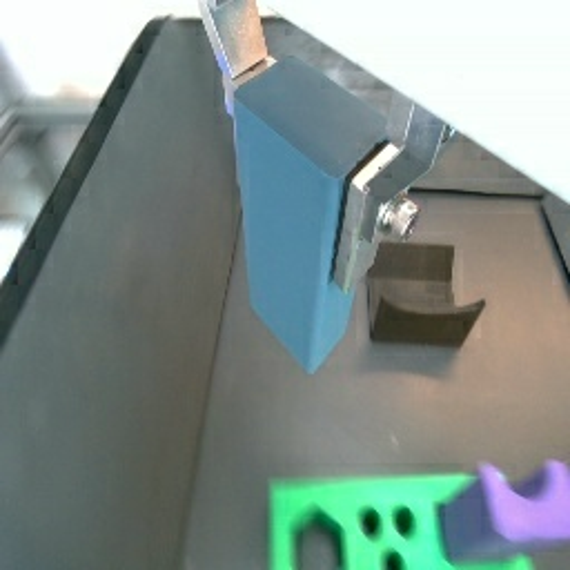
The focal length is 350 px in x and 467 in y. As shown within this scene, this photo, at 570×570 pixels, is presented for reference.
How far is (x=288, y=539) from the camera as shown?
0.322 meters

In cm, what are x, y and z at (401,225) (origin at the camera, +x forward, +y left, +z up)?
(10.8, -3.8, 1.4)

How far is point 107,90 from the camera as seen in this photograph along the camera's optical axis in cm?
50.5

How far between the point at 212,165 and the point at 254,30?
1.466 ft

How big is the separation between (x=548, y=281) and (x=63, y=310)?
0.626m

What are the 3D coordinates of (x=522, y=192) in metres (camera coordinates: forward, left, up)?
(0.580, -0.410, 0.120)

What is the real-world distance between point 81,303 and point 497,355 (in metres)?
0.502

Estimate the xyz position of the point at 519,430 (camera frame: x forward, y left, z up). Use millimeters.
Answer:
(409, -286, -128)

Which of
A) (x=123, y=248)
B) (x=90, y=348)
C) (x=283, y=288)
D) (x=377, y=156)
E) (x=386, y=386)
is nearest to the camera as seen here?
(x=377, y=156)

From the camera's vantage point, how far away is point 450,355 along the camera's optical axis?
457 millimetres

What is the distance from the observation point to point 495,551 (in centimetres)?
26.1

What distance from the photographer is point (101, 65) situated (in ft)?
2.517

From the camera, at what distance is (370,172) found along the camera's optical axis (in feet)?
0.358

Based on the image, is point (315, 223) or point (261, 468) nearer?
point (315, 223)

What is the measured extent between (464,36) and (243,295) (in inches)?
18.18

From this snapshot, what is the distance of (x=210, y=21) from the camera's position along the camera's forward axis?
123 mm

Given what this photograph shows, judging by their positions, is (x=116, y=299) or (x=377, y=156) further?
(x=116, y=299)

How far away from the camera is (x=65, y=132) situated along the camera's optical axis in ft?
2.423

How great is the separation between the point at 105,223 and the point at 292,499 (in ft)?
0.995

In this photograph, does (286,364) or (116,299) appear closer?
(116,299)

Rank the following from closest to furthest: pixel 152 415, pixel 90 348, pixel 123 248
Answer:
1. pixel 90 348
2. pixel 152 415
3. pixel 123 248

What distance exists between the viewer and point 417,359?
0.456m

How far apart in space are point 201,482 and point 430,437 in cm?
27.0
